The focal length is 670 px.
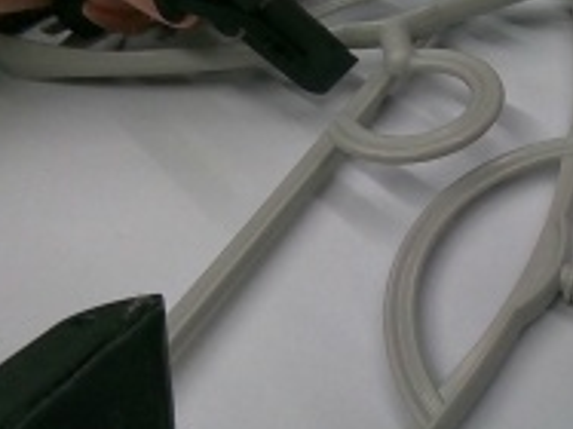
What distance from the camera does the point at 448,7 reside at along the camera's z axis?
0.955ft

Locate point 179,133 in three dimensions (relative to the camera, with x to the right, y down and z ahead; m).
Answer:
(-0.044, -0.034, 0.306)

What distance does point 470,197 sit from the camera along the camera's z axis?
0.225m

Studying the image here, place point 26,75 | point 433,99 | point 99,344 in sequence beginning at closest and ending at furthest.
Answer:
1. point 99,344
2. point 433,99
3. point 26,75

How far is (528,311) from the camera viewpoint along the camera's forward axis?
0.615 ft

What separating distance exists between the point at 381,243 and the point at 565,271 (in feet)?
0.212

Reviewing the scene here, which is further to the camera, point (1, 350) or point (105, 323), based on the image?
point (1, 350)

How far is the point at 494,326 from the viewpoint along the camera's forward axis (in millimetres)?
187

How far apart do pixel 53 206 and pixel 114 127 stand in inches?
1.94

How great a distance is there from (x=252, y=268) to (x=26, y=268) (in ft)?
0.297

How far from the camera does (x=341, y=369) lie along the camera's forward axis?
199 millimetres

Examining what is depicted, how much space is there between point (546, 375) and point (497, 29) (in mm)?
180

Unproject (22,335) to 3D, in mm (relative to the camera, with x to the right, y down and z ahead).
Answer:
(-88, 42, 248)

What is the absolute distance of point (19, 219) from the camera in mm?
295

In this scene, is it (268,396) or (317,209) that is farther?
(317,209)

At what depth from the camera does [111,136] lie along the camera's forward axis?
0.318m

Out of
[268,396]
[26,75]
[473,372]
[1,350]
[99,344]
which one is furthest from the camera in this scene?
[26,75]

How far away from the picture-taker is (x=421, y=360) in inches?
7.40

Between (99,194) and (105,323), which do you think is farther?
(99,194)

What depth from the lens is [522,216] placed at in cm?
21.9

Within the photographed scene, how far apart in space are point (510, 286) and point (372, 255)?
0.161 feet

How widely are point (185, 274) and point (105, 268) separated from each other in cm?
3.2

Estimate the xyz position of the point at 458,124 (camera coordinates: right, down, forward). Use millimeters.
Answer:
(61, -32, 233)
